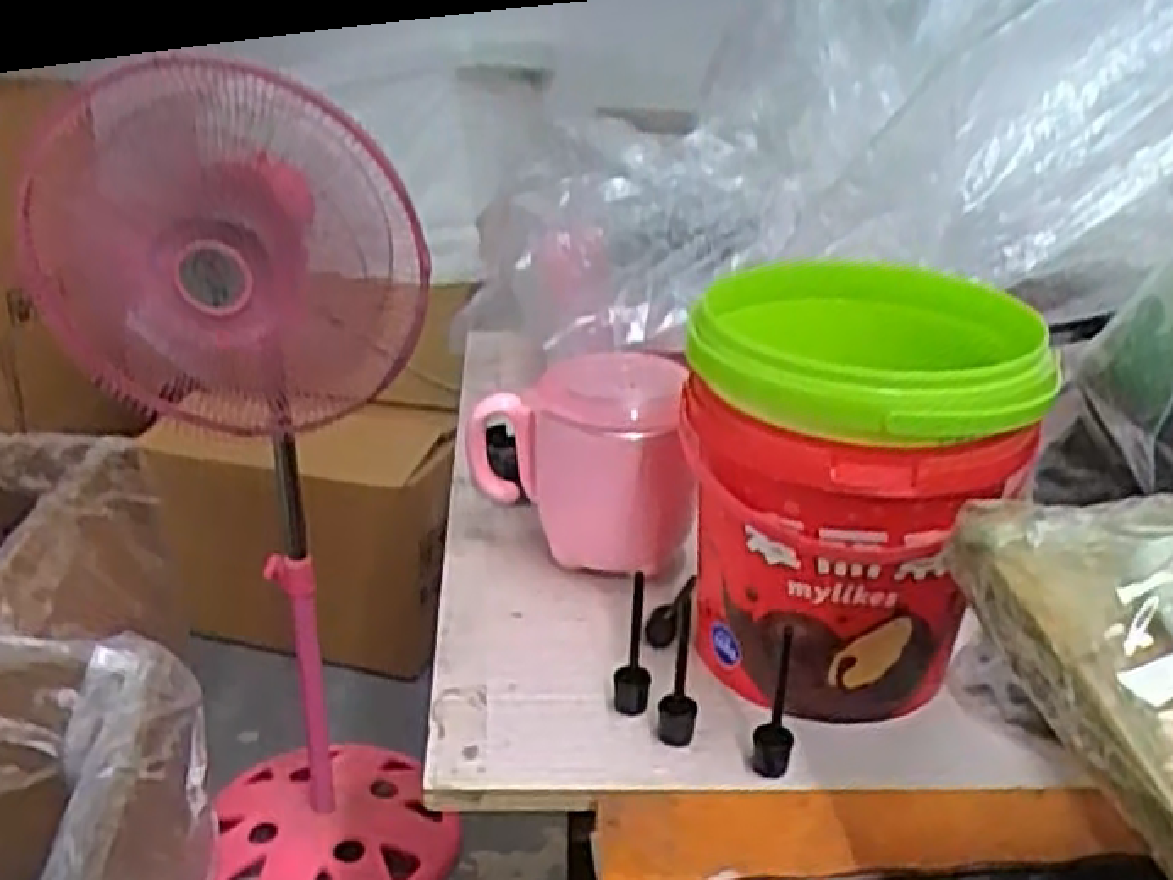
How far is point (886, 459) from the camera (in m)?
0.432
